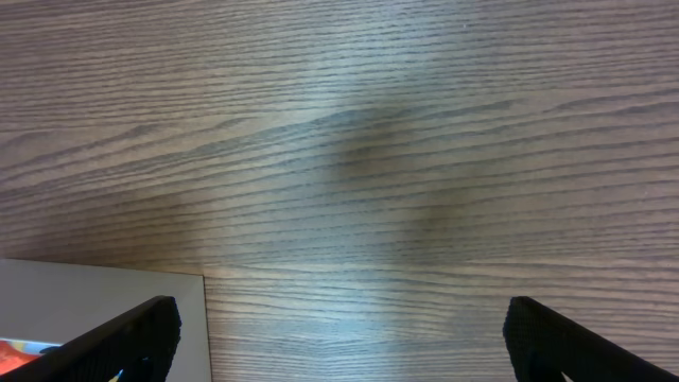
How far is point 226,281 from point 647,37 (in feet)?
1.131

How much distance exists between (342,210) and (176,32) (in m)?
0.175

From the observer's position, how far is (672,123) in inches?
8.82

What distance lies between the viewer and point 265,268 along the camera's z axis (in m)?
0.285

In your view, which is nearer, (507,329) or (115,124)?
(507,329)

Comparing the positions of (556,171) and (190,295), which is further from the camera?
(190,295)

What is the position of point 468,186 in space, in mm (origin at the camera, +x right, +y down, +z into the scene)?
(96, -2, 249)

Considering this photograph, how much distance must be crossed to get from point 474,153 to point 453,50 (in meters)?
0.071

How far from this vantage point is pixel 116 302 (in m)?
0.253

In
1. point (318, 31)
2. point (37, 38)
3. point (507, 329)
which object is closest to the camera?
point (507, 329)

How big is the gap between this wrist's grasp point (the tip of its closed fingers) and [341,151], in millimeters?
170

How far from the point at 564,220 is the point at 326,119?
18.8cm

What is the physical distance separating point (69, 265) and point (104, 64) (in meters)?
0.179

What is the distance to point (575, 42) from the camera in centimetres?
21.8

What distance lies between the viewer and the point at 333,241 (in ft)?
0.892

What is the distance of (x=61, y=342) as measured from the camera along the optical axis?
8.23 inches

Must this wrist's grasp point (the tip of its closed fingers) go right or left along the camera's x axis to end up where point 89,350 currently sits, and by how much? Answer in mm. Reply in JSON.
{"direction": "left", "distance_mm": 46}

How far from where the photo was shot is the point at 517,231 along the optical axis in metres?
0.254

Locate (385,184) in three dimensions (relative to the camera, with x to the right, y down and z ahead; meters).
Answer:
(0.036, -0.004, 0.255)

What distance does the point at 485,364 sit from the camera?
288mm

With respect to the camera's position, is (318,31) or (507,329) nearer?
(507,329)

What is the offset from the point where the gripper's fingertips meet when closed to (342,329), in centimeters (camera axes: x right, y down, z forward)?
(0.5, 8.4, 19.8)

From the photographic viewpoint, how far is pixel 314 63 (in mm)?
238

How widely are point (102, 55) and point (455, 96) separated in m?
0.258

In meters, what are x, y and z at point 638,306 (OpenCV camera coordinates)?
(0.230, 0.089, 0.259)

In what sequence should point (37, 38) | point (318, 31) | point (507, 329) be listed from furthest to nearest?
point (37, 38)
point (318, 31)
point (507, 329)

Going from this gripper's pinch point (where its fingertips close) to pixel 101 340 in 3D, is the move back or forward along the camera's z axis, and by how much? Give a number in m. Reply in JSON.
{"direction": "back", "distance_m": 0.028}
